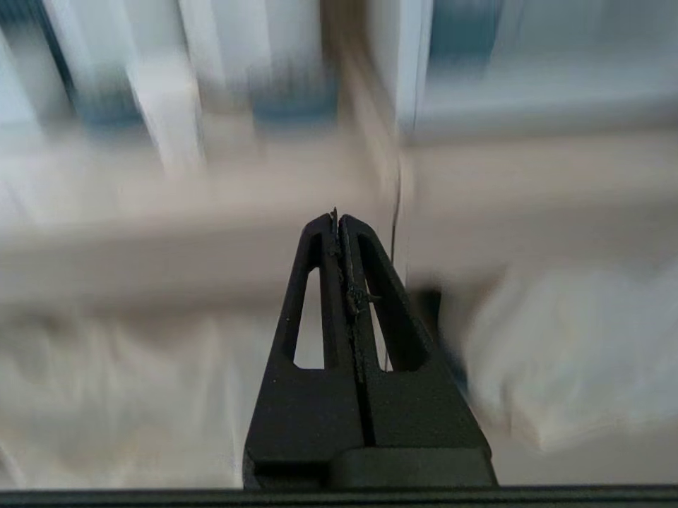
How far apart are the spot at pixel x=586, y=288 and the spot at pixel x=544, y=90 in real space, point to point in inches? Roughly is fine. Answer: ~12 inches
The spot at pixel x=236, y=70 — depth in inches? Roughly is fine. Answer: ~26 inches
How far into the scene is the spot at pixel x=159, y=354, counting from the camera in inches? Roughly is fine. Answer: ~28 inches
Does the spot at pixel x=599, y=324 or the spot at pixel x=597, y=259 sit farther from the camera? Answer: the spot at pixel x=599, y=324
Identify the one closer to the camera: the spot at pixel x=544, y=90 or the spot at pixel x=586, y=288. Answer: the spot at pixel x=544, y=90
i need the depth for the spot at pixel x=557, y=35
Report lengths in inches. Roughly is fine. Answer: ~27 inches
